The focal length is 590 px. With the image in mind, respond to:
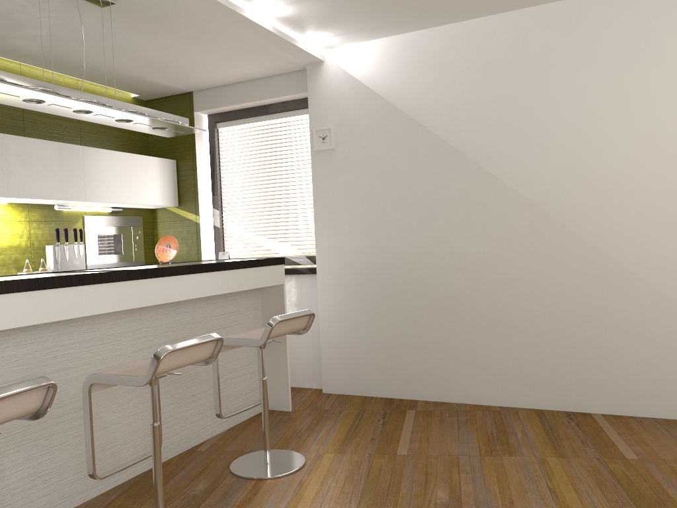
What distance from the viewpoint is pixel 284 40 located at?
414 cm

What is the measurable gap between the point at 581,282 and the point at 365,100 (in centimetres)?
206

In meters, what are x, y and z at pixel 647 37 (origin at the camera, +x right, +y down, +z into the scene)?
(1.94, -1.36, 3.69)

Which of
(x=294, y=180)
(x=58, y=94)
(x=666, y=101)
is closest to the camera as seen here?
(x=58, y=94)

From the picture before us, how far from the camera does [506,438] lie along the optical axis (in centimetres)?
350

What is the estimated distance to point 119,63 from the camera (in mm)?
4467

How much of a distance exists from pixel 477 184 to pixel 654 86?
4.09ft

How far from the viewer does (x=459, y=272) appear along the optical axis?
168 inches

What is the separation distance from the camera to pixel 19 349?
8.58 feet

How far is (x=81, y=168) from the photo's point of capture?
177 inches

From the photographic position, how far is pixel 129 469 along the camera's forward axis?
317 cm

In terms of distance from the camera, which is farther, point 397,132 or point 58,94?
point 397,132

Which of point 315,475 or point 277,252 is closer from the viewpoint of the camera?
point 315,475

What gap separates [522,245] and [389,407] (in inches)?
59.0

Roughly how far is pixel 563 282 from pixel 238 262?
7.13ft

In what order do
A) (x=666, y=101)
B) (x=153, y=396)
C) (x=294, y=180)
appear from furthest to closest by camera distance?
(x=294, y=180) > (x=666, y=101) > (x=153, y=396)

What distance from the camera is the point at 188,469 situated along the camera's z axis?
3.27 metres

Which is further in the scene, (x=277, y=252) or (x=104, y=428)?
(x=277, y=252)

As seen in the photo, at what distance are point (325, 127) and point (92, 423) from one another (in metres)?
2.97

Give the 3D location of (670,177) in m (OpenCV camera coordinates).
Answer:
(2.07, -0.48, 3.66)

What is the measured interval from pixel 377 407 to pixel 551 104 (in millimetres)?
2441

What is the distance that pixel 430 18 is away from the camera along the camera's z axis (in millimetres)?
4108

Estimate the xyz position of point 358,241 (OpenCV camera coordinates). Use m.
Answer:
(0.16, -0.10, 4.60)
